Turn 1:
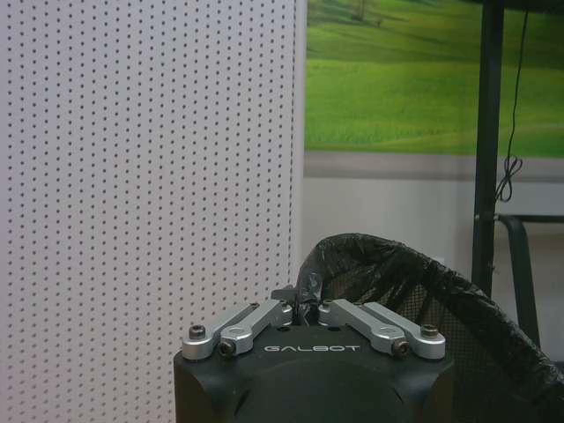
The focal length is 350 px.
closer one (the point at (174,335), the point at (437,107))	the point at (174,335)
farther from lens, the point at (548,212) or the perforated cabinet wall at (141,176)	the point at (548,212)
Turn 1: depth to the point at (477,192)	1033 millimeters
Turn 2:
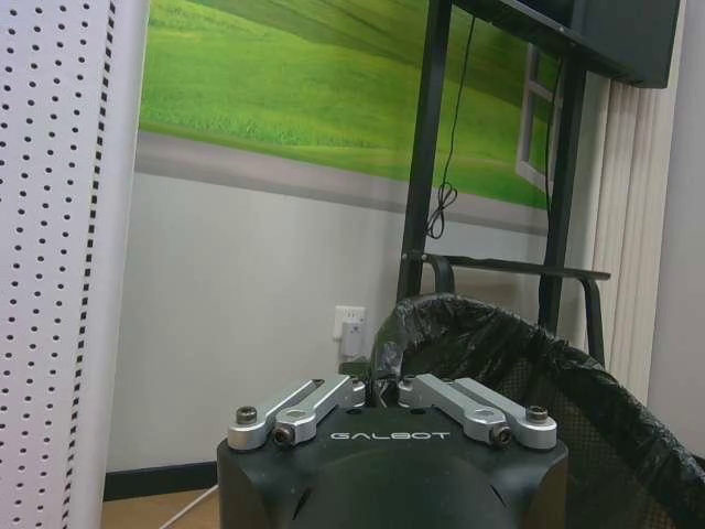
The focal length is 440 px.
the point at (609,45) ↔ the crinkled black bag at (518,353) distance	1180 millimeters
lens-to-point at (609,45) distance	1121 millimeters
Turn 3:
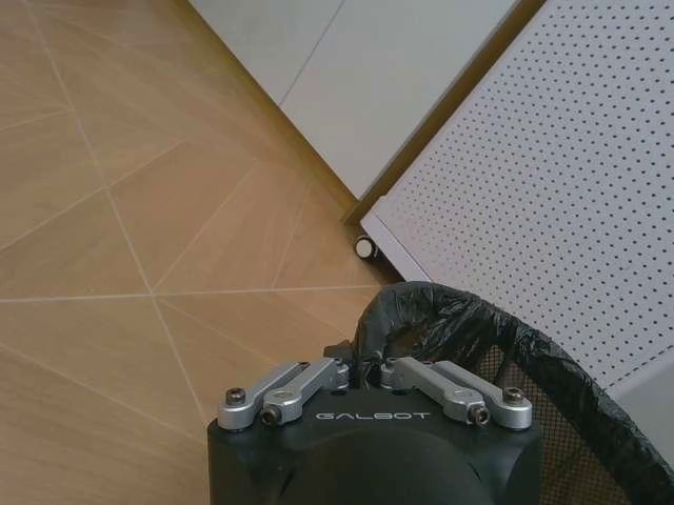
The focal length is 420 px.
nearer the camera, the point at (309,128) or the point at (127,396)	the point at (127,396)
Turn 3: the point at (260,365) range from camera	532 millimeters
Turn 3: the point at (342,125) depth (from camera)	1024 millimeters
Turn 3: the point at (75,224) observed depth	520 millimeters
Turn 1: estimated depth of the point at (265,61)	554 millimeters
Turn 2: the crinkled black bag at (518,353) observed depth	303 millimeters
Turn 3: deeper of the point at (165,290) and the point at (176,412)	the point at (165,290)
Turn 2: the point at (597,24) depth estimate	1090 millimeters
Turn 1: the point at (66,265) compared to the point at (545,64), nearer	the point at (66,265)
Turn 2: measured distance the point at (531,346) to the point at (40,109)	455 millimeters
